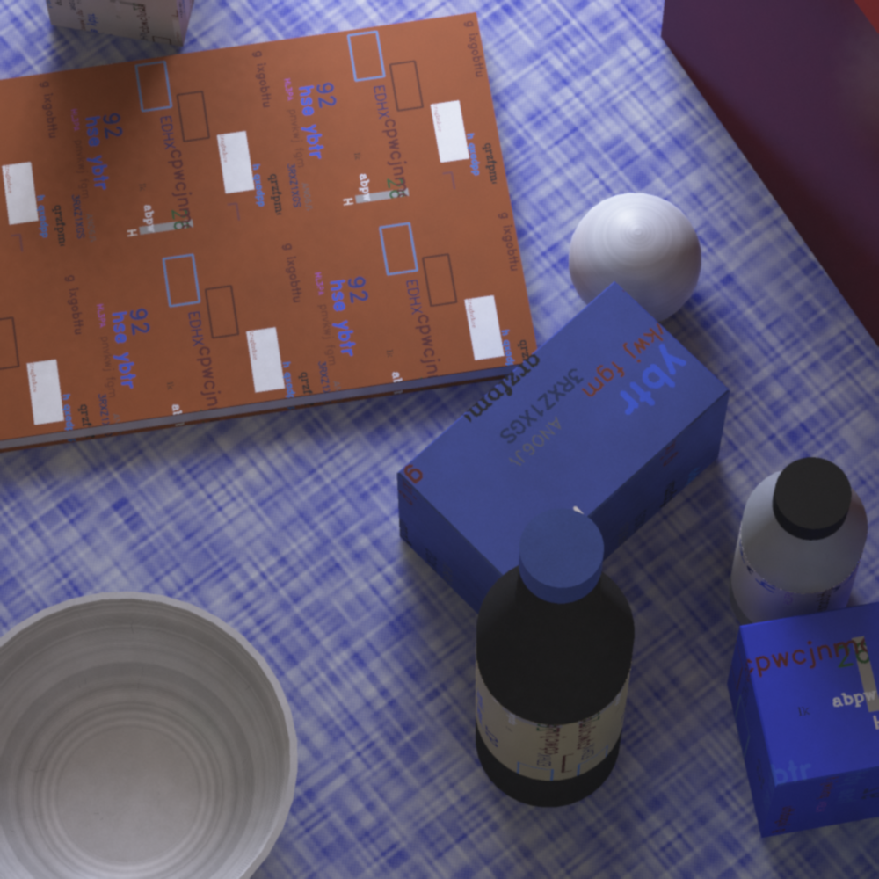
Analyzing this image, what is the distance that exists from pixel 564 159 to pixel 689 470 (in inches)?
6.40

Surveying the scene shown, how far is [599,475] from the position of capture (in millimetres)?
1481

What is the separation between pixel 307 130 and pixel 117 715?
0.274 metres

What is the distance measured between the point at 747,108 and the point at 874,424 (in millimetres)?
146

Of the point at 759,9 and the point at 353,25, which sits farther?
the point at 353,25

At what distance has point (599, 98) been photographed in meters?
1.628

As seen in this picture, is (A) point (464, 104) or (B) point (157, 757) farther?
(A) point (464, 104)

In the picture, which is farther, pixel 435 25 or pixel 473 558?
pixel 435 25

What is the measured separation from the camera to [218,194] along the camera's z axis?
1.596m

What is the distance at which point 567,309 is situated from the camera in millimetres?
1590

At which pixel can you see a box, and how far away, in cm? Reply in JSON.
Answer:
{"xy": [564, 445], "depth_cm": 148.5}

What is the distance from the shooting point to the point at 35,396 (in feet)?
5.123

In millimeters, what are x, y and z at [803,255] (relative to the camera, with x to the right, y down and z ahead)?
(158, -80, 1599)

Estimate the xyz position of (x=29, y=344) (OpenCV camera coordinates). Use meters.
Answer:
(-0.175, -0.041, 1.570)

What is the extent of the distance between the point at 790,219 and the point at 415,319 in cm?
17.2

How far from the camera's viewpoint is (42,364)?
1567mm

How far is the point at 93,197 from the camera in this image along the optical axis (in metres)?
1.596

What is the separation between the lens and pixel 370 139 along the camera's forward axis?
1.605m
